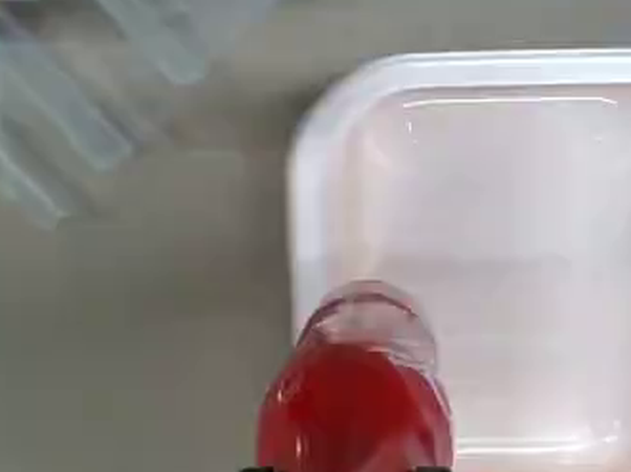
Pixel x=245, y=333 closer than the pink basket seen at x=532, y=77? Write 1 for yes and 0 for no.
0
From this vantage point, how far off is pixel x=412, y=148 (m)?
0.471
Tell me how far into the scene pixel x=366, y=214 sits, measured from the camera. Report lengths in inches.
19.2
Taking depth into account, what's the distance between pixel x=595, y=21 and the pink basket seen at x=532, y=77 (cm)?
15.5
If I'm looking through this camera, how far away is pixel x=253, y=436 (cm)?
54.9
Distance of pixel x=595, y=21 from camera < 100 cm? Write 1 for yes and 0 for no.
1
